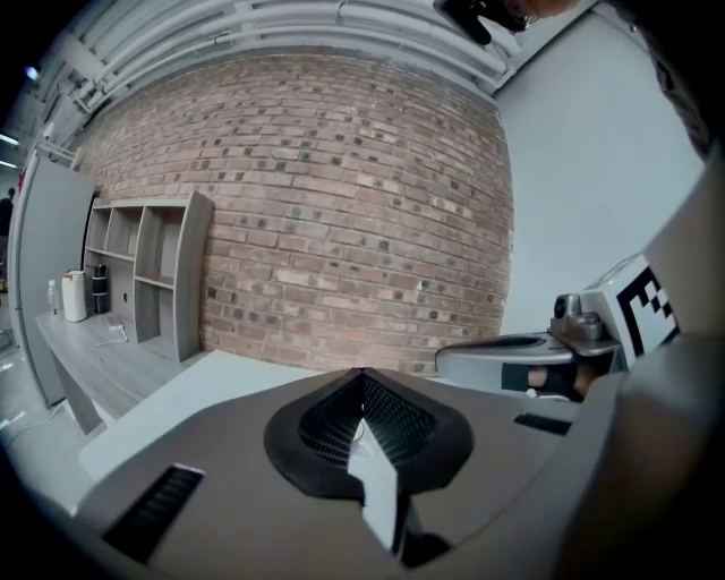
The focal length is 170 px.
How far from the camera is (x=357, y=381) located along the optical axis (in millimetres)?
95

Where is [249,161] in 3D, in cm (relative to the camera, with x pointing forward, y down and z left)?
(50.0, -48.9, 42.9)

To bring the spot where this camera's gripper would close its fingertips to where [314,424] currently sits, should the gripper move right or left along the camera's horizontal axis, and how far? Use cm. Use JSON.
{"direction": "left", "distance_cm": 2.7}

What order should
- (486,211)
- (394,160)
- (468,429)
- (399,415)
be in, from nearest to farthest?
(468,429)
(399,415)
(394,160)
(486,211)

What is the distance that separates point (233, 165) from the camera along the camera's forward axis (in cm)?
49.1

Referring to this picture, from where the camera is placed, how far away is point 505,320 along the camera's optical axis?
717 millimetres

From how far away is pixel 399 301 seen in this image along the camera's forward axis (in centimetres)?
63.3

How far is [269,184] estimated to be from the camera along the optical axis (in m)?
0.524

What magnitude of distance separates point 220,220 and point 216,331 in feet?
1.384

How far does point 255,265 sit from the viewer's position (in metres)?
0.543

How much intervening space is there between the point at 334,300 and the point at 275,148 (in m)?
0.633

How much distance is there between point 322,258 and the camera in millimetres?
577

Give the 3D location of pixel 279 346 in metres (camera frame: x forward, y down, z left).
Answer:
(0.580, 0.214, 0.303)

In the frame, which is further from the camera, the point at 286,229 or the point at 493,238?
the point at 493,238

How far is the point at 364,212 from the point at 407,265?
251mm

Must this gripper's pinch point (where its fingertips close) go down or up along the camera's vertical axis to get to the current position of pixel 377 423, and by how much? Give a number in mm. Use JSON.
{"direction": "down", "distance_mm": 22}

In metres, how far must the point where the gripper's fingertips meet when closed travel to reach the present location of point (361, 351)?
0.552

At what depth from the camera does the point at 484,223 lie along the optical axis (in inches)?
26.35

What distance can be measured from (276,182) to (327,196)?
0.198 m

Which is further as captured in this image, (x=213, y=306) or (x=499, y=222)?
(x=499, y=222)

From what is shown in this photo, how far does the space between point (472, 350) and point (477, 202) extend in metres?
0.841

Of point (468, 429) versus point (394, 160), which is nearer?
point (468, 429)

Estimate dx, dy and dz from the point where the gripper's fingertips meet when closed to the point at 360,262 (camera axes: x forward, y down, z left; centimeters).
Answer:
(48.8, -14.5, 1.0)

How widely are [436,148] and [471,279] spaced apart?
61.0cm

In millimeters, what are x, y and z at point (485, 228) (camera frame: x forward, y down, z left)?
(672, -280, -576)

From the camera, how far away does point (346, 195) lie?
1.871ft

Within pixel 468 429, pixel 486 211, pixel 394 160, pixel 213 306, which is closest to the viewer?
pixel 468 429
